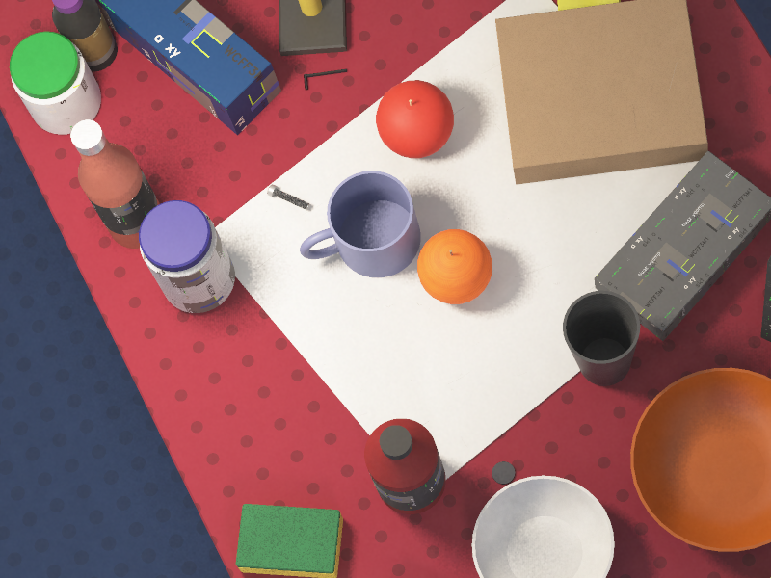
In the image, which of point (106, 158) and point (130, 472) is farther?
point (130, 472)

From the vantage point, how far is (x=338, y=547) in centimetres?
242.9

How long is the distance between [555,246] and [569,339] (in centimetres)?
16.1

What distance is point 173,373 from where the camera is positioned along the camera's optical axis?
2522 mm

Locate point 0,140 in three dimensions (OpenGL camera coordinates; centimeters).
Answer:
(-53.5, 20.7, -346.2)

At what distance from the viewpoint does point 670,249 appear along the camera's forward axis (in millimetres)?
2470

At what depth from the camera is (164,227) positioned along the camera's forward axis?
7.963 ft

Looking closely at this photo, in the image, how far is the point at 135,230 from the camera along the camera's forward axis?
252.8 centimetres

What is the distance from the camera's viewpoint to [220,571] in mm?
3220

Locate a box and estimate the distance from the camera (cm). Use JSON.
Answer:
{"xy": [686, 244], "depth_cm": 247.0}

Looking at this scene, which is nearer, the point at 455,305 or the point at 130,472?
the point at 455,305

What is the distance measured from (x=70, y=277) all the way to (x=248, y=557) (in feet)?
3.422

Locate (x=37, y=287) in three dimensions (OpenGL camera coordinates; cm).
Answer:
(-47.3, 0.2, -338.2)

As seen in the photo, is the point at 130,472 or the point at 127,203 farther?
the point at 130,472

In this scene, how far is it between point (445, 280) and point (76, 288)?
1.037 meters

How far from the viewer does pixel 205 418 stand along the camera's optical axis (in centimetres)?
250.2

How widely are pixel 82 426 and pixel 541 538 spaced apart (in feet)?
3.445

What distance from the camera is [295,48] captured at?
8.569 ft

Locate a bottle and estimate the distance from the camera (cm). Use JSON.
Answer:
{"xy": [113, 183], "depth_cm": 242.8}
